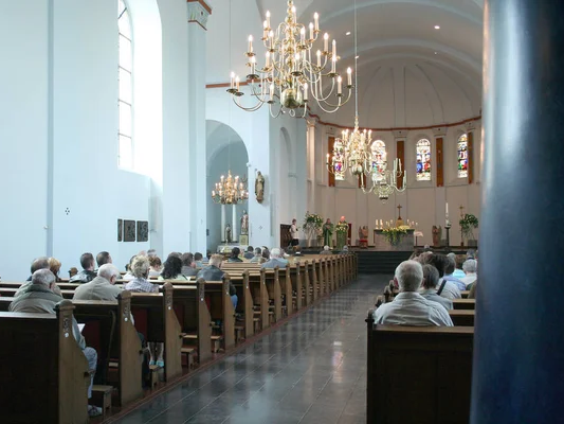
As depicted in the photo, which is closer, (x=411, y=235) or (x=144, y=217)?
(x=144, y=217)

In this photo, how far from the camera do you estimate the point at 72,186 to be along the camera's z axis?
31.3ft

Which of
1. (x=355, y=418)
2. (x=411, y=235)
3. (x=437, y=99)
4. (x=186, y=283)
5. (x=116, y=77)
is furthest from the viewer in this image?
(x=437, y=99)

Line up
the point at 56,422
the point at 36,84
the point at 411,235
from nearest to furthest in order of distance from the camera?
the point at 56,422, the point at 36,84, the point at 411,235

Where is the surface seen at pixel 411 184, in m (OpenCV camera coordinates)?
(6.58, -1.38, 28.40)

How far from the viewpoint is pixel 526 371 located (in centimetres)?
104

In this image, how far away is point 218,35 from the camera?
18.0 metres

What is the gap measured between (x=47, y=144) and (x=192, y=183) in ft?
17.6

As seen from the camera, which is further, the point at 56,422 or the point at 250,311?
the point at 250,311

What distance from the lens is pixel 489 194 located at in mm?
1117

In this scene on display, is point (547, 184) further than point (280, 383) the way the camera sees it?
No

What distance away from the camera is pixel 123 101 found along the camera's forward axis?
41.7 ft

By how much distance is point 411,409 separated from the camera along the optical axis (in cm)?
330

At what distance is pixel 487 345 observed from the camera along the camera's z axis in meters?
1.11

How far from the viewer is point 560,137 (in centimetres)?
101

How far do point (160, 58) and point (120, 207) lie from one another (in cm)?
366

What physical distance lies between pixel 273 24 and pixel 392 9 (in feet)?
14.8

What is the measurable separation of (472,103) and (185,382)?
23705 millimetres

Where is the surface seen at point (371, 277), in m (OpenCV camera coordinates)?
(3.10, 2.24, 19.17)

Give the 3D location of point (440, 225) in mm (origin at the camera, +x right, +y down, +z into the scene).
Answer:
(7822, 652, 27475)

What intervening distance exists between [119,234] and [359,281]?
8.50 metres

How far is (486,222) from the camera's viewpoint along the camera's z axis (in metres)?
1.13

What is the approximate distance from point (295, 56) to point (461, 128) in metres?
20.9
